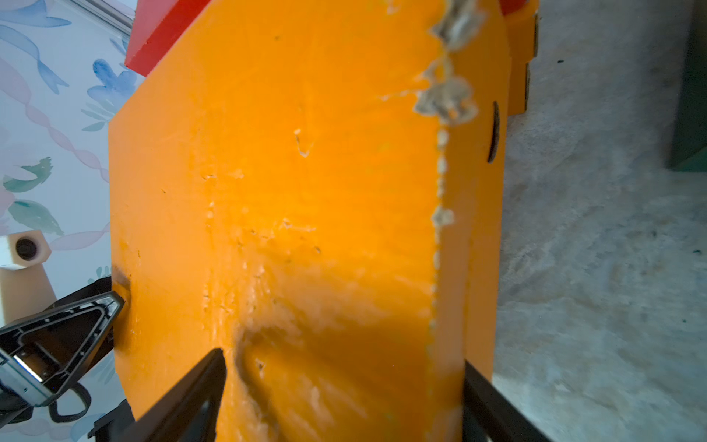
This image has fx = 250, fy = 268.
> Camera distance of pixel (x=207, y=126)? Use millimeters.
108 mm.
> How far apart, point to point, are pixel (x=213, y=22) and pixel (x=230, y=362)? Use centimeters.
~12.9 cm
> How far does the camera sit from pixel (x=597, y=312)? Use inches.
That's 7.7 in.
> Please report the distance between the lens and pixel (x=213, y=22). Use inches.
The camera is 4.0 in from pixel (x=213, y=22).
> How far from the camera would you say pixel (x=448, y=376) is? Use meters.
It's about 0.062 m away.
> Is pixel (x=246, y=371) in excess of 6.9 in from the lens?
no
